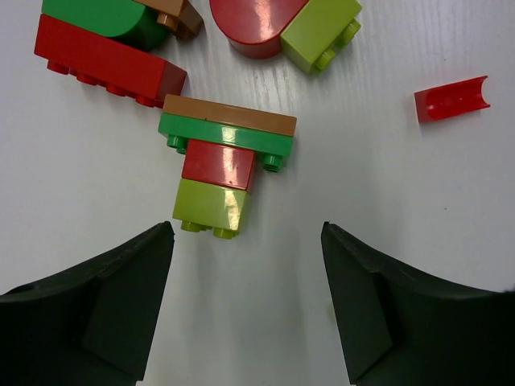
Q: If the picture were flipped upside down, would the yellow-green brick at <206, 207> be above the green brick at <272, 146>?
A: yes
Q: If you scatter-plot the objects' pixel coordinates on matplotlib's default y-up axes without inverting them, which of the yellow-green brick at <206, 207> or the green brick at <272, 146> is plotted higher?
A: the yellow-green brick
